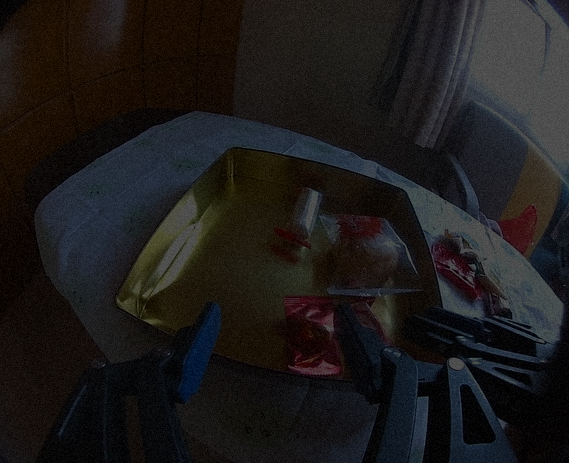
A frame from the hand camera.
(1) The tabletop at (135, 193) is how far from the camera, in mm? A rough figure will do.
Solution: 305
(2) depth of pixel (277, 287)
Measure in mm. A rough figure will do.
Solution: 230
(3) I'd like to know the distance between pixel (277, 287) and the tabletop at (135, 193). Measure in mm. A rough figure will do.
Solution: 266
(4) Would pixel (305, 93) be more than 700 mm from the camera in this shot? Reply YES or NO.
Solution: YES.
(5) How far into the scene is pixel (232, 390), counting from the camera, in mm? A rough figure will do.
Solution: 153
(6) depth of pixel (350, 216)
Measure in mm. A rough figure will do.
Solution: 264
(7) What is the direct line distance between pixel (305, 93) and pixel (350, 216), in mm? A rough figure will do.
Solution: 1351
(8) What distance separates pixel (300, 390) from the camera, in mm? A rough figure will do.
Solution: 160
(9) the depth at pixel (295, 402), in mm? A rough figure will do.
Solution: 152
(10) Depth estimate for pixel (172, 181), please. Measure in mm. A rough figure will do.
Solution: 337
